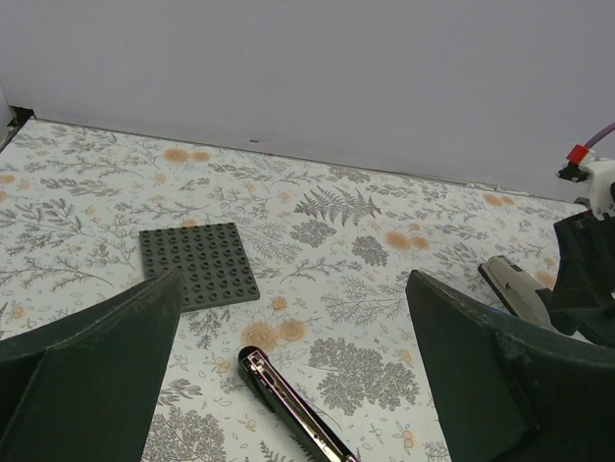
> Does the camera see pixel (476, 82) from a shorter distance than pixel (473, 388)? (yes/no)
no
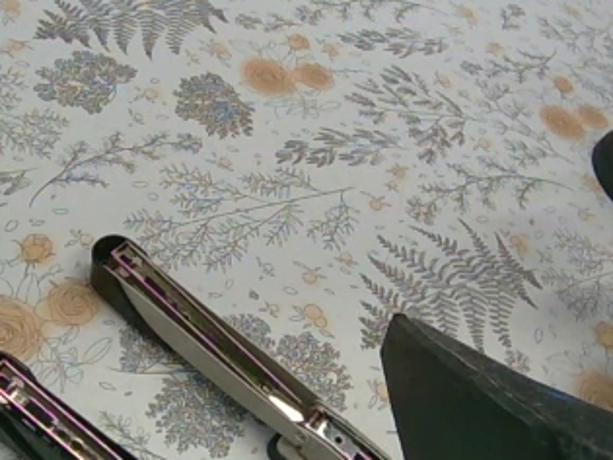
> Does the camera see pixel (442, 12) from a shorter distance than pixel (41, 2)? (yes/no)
no
